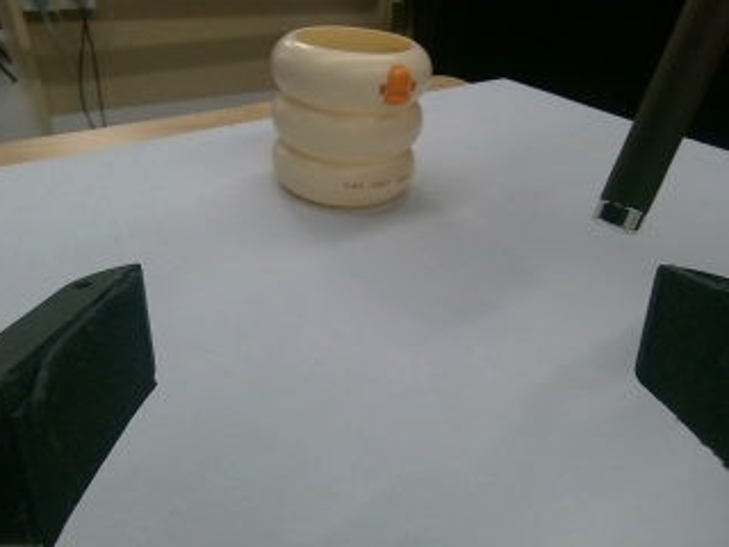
I need the actual distance from the spot at x=607, y=78 to the spot at x=399, y=456, not the on-screen one. Round it. 86 centimetres.
How far into the scene is the spot at x=682, y=199, counting from the camera? Round it. 40 centimetres.
Estimate depth: the spot at x=520, y=356. Round it. 24 centimetres.
How far is the spot at x=308, y=447 from me, looking through this camera? Round it. 19 centimetres.
